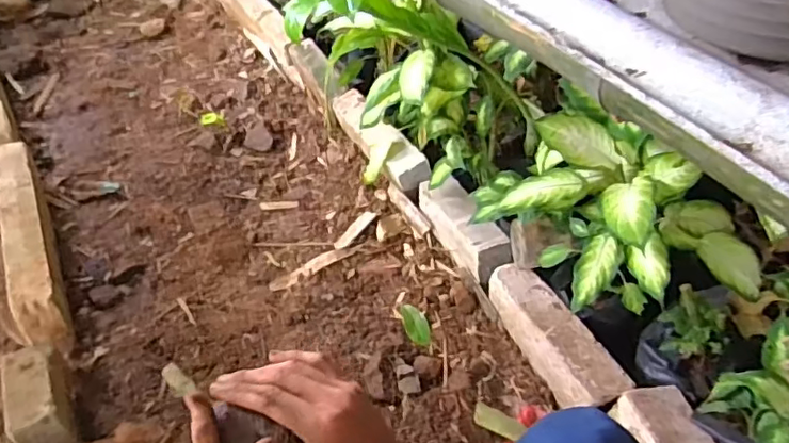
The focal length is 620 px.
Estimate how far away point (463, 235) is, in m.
1.22
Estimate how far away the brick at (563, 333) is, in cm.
108.0
